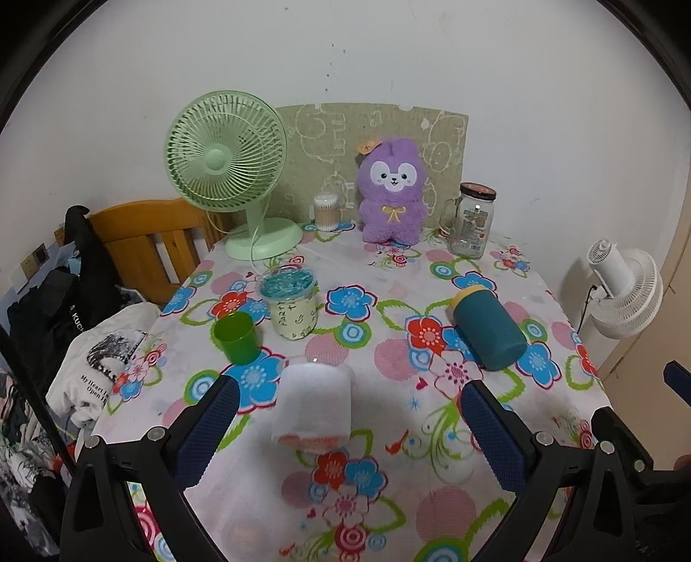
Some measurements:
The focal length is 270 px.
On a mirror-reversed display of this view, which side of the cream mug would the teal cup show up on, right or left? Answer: left
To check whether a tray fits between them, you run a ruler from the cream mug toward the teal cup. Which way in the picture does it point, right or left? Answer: right
